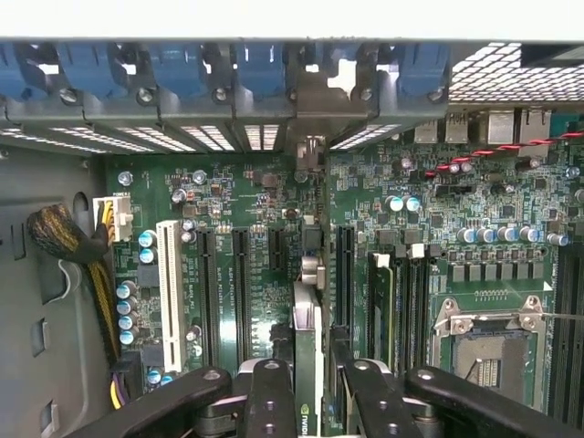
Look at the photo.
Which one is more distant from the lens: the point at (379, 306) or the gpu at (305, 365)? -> the point at (379, 306)
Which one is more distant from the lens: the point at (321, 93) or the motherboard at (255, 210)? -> the motherboard at (255, 210)
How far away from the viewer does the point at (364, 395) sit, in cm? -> 8.9 cm
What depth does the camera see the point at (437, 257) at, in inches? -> 8.7 in
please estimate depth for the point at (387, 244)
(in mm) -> 214 mm
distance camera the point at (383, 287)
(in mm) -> 197 mm
